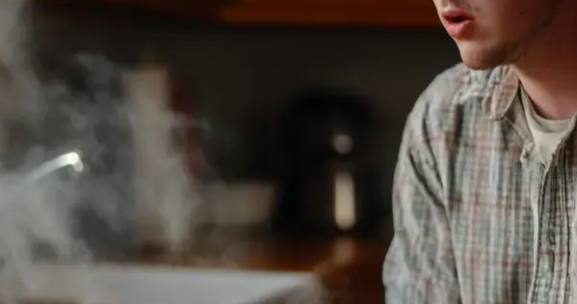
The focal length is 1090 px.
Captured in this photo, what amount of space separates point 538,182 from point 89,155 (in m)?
1.29

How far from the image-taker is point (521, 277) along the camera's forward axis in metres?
1.53

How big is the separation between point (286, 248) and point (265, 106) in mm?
864

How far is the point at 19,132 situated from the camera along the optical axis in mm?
2390

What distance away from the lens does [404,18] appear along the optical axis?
3.02m

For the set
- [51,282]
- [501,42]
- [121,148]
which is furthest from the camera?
[121,148]

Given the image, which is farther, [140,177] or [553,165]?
[140,177]

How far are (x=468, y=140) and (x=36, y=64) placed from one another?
1198 millimetres

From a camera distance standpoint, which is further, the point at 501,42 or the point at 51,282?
the point at 51,282

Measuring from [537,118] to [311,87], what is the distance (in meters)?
2.00

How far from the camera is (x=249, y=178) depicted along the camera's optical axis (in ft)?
11.3

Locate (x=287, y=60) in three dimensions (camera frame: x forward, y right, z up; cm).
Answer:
(350, 0, 29)

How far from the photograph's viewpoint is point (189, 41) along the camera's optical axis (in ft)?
10.6

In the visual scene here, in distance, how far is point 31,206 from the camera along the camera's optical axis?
2.22 meters

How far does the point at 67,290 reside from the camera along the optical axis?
217 cm

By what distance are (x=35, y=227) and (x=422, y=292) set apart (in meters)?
1.00

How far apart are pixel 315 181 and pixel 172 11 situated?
779 millimetres

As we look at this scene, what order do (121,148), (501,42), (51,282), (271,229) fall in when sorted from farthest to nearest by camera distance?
(271,229) > (121,148) > (51,282) > (501,42)

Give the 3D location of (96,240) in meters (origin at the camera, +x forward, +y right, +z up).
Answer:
(2.47, -0.44, -0.20)

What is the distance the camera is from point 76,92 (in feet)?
8.48

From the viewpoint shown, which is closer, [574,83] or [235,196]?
[574,83]

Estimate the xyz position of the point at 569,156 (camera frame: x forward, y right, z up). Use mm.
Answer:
(1446, 362, -6)

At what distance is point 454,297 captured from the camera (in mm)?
1595
